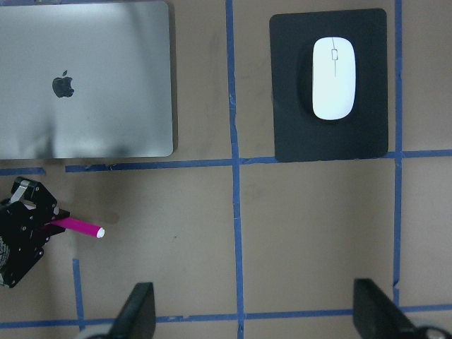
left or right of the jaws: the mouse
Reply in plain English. Right, I think.
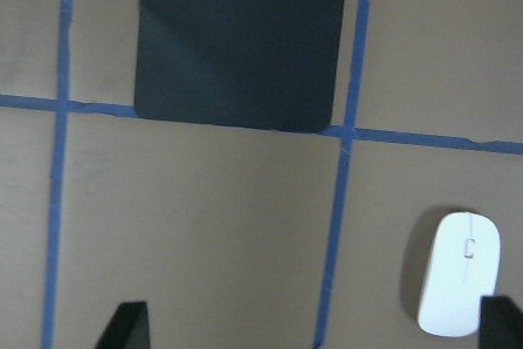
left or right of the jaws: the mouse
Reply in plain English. Right, I think.
